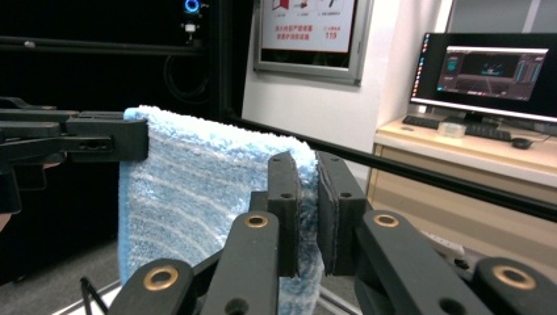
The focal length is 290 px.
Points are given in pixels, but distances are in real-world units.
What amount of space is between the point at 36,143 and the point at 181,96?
1333 mm

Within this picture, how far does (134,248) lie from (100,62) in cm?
118.5

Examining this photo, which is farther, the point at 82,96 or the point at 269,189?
the point at 82,96

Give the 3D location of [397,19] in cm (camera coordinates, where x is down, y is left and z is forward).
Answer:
(-54.7, -47.2, 112.2)

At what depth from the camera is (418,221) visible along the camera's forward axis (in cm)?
127.0

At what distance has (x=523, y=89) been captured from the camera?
3.987 ft

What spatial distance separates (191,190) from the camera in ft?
0.541

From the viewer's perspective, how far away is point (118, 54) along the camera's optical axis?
107.3 centimetres

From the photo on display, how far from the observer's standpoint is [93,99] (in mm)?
1139

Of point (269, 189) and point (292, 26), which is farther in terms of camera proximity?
point (292, 26)

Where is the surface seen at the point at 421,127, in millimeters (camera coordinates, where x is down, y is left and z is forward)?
(-134, -653, 1299)

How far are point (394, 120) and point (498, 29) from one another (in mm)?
671

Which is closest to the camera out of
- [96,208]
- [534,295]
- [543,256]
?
[534,295]

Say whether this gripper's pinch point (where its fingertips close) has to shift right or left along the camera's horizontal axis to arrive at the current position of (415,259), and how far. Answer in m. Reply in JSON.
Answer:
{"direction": "right", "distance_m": 0.018}

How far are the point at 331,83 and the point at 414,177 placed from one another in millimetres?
625

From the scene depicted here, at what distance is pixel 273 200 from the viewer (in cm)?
7.7

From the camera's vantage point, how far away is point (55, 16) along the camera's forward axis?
3.124 feet

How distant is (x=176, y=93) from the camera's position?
1.376m

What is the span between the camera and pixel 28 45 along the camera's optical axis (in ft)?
2.839

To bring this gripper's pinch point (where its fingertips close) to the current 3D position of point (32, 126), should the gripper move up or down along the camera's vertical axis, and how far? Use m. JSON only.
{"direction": "up", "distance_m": 0.022}

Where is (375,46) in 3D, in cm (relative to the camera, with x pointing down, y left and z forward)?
(-45.9, -40.2, 117.9)

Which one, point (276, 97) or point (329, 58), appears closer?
point (329, 58)

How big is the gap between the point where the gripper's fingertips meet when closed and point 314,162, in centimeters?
0.8

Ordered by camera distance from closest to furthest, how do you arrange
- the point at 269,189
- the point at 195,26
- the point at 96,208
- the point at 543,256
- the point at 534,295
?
the point at 534,295 → the point at 269,189 → the point at 543,256 → the point at 195,26 → the point at 96,208

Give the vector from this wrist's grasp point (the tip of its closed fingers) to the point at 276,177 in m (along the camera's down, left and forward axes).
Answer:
(0.000, 0.009, -0.023)

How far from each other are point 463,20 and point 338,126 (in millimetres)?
898
